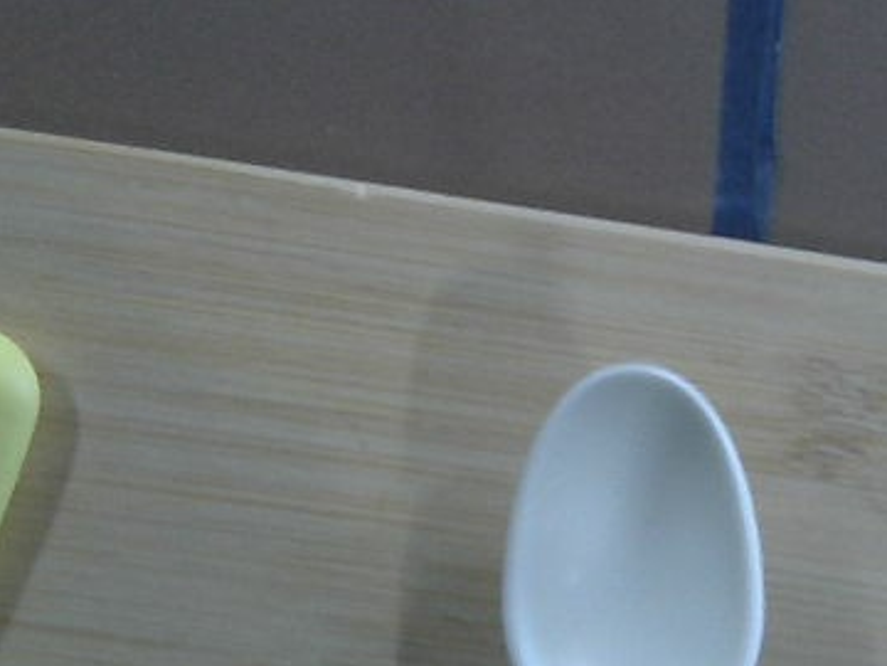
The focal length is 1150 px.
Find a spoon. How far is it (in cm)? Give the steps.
Location: (631, 573)
Endpoints: (511, 654), (757, 654)
Span in the image = 757 - 511 = 246 px
Real span ≈ 3.3 cm
Depth = focal length · real span / span in the image = 1150 · 3.3 / 246 = 15.4 cm
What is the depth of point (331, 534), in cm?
17.6
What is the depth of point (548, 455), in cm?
16.2
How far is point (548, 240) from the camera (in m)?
0.177
